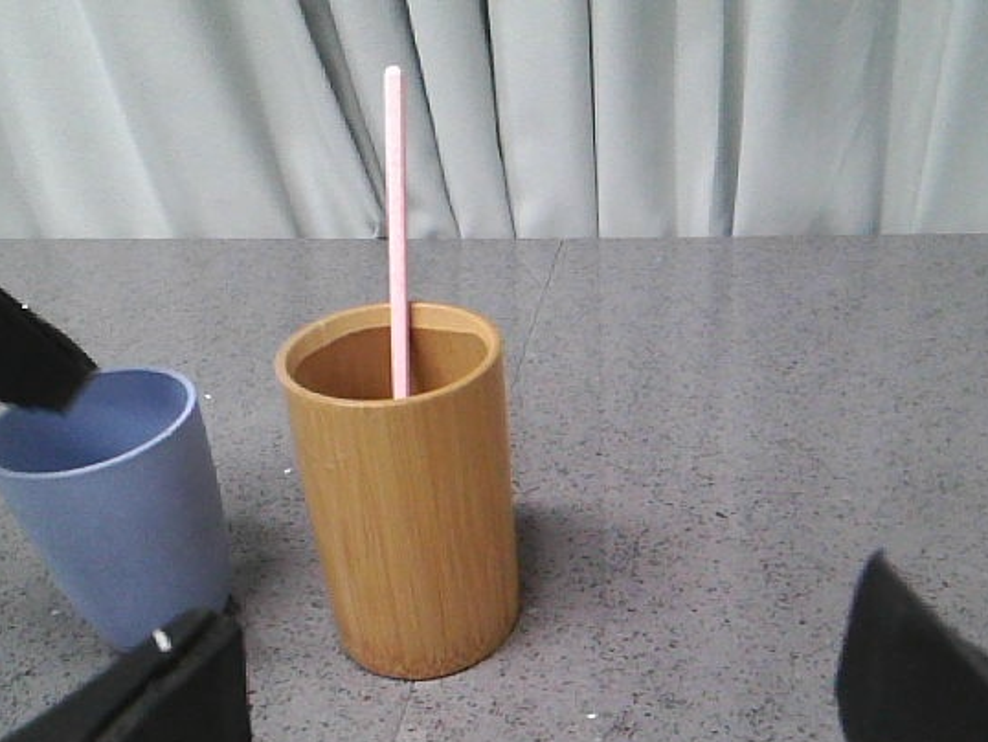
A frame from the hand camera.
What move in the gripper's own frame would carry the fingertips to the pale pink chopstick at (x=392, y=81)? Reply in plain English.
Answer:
You'd move 5.2 centimeters left, 7.0 centimeters up and 26.3 centimeters forward.
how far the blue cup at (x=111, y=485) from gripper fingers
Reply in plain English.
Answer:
Estimated at 25.7 centimeters.
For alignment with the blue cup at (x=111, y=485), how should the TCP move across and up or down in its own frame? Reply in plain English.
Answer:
The in-plane displacement from the gripper axis to the blue cup at (x=111, y=485) amounts to 15.1 centimeters left and 6.6 centimeters down.
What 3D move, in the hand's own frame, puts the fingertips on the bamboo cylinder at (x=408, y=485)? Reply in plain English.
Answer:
Using the gripper's own axes, the move from the fingertips to the bamboo cylinder at (x=408, y=485) is 4.2 centimeters left, 5.9 centimeters down and 18.3 centimeters forward.
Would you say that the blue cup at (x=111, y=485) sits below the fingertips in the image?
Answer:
No.
